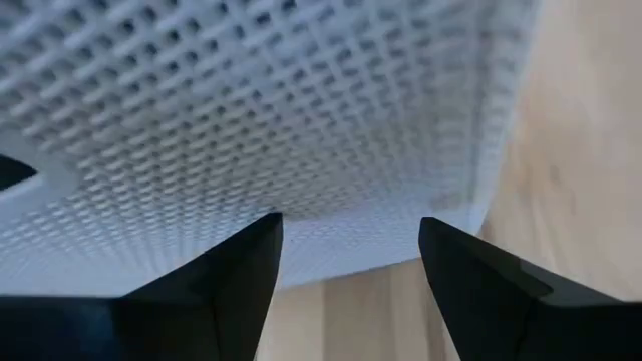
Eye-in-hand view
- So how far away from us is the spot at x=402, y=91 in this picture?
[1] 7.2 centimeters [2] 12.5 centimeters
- [1]
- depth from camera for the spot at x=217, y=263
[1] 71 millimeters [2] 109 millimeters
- [1]
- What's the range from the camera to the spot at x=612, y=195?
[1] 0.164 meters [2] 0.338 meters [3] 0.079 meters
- [1]
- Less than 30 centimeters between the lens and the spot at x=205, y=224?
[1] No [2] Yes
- [2]
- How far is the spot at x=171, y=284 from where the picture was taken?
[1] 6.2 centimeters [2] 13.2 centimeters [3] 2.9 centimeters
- [1]
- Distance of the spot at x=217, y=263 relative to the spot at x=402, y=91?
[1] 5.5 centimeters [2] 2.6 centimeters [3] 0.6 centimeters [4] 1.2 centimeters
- [1]
